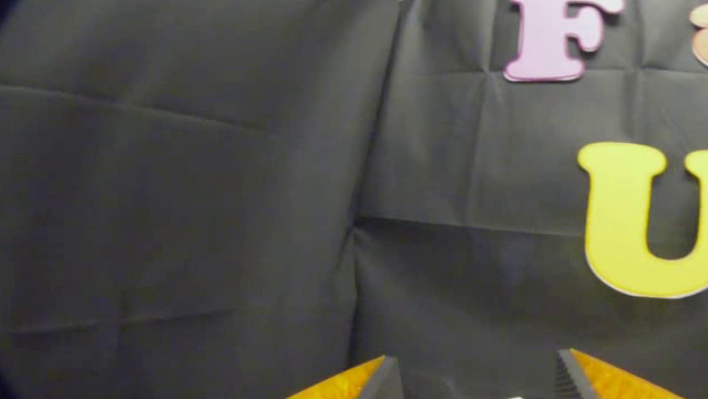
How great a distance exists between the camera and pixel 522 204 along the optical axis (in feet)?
2.041

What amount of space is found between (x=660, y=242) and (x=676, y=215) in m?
0.065

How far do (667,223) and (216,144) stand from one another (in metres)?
0.854

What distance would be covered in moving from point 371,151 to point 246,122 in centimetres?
32.9

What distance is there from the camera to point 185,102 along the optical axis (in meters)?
0.587

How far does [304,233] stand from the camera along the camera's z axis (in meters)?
0.762

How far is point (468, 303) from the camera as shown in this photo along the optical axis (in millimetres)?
664

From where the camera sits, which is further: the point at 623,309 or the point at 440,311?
the point at 440,311

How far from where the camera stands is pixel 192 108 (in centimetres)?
59.9

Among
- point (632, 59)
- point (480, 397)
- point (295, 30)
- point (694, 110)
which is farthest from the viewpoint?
point (295, 30)

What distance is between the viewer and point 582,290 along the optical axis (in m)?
0.526

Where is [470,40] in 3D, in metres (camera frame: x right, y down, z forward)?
(0.256, -0.448, 0.753)

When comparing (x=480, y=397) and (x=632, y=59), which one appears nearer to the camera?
(x=632, y=59)

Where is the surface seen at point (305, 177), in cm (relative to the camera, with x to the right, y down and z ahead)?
(-10.8, -5.2, 76.4)

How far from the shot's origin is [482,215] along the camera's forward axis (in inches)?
26.40

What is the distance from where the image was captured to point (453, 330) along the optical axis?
2.217ft

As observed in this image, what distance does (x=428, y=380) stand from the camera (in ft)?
2.290

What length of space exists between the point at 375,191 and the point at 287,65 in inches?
15.26

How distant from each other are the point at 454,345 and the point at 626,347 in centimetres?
35.7

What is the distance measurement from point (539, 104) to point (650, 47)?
0.305m

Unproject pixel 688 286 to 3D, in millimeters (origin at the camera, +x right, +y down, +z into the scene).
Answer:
(569, 183, 393)

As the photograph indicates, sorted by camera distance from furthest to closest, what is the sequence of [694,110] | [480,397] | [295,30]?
[295,30] > [480,397] > [694,110]
